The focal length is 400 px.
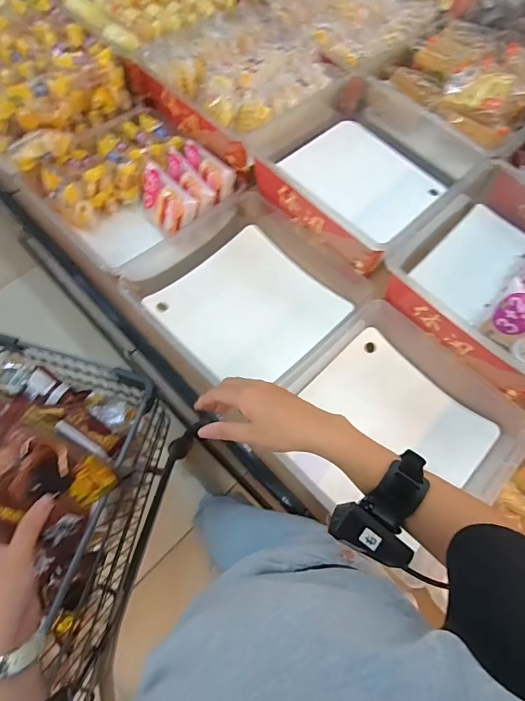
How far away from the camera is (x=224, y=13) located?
0.793 m

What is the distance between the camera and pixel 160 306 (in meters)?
0.692

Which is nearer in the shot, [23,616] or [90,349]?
[23,616]

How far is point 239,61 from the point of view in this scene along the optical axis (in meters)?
0.728

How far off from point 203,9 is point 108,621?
1.234 metres

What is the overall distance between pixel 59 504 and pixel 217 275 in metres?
0.491

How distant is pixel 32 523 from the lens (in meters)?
0.356

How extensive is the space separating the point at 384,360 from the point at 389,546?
0.361 meters

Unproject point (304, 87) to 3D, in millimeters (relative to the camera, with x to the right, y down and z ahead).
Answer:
(76, -471, 712)

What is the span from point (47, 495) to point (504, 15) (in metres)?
1.102

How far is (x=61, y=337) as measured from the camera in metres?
1.680

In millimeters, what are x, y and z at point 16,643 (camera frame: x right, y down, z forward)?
(-204, 243, 335)

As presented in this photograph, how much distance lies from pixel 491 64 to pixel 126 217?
0.739 metres

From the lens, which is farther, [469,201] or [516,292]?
[469,201]

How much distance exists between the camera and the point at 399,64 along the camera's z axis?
0.792 m

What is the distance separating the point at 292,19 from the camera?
0.768m

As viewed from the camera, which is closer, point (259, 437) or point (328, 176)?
point (259, 437)

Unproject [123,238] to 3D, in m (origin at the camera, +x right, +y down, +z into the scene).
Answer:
(-0.271, -0.219, 0.790)

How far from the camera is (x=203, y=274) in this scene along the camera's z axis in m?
0.750

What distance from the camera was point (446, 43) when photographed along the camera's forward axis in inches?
30.26

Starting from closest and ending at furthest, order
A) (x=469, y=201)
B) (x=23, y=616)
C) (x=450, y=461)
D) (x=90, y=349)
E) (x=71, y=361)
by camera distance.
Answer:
(x=23, y=616), (x=450, y=461), (x=469, y=201), (x=71, y=361), (x=90, y=349)

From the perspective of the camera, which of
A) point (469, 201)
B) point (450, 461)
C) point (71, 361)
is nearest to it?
point (450, 461)

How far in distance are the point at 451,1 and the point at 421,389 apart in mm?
801
